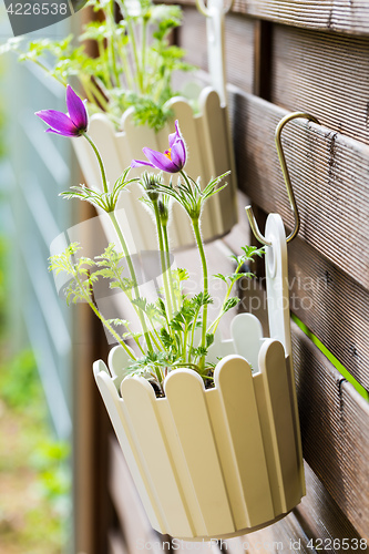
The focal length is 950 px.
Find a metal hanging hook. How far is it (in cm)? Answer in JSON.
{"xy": [285, 177], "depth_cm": 63.1}
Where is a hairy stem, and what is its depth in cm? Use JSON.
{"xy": [168, 267], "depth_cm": 61.8}
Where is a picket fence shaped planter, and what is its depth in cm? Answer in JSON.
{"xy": [216, 427], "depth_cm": 59.1}
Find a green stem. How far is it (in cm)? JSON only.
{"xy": [205, 285], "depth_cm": 61.3}
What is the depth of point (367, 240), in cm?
54.9
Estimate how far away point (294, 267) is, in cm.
69.2
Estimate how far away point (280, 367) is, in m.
0.601
